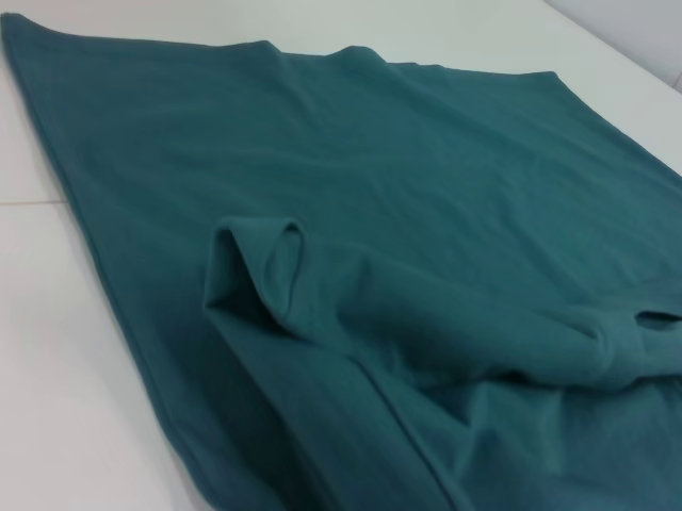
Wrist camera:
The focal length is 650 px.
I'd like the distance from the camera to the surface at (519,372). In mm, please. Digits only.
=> 301
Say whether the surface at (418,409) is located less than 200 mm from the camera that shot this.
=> nope
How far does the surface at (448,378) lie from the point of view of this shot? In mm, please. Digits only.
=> 292
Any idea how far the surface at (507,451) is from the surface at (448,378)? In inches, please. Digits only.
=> 1.6
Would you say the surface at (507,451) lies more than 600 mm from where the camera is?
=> nope
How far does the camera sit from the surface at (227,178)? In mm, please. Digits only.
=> 361
